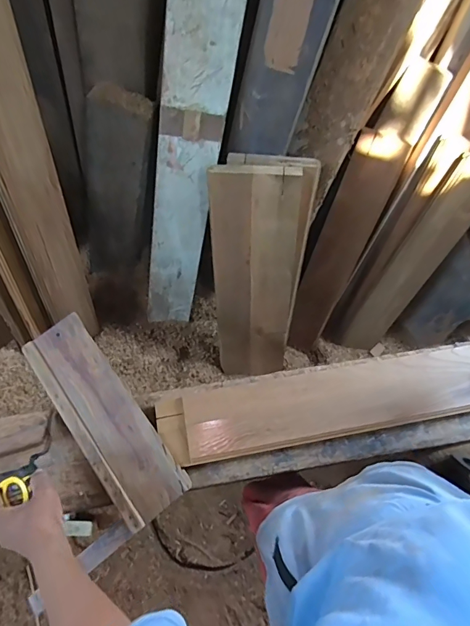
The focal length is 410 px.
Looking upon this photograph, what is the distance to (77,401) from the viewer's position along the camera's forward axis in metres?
0.754

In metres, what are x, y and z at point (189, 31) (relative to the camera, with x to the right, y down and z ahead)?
(-0.075, -0.465, 0.676)

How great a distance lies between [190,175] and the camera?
889mm

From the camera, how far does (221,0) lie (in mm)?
649

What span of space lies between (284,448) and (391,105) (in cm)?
75.0

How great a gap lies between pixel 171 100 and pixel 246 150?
0.184 meters

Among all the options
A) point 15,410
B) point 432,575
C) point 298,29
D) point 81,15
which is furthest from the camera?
point 15,410

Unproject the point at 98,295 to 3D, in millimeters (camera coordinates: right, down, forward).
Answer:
(-405, -52, 1223)

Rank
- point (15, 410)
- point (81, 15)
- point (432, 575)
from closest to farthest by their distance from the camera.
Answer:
point (432, 575) < point (81, 15) < point (15, 410)

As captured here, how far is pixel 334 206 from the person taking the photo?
1042 millimetres

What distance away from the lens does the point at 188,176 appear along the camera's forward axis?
888 millimetres

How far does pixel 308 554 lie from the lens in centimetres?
50.4

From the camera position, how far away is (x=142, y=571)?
1228 mm

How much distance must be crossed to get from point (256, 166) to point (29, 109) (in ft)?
1.378

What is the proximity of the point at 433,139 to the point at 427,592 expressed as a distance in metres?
0.865

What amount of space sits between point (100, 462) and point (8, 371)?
563 millimetres

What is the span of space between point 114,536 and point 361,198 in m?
0.888

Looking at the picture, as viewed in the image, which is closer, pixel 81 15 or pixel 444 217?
pixel 81 15

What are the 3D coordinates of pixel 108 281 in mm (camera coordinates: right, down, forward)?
(-372, -93, 1205)

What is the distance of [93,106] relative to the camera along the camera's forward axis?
2.650ft

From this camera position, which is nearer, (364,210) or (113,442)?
(113,442)

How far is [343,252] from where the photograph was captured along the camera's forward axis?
1.113 metres

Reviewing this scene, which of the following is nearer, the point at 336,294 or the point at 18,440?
the point at 18,440
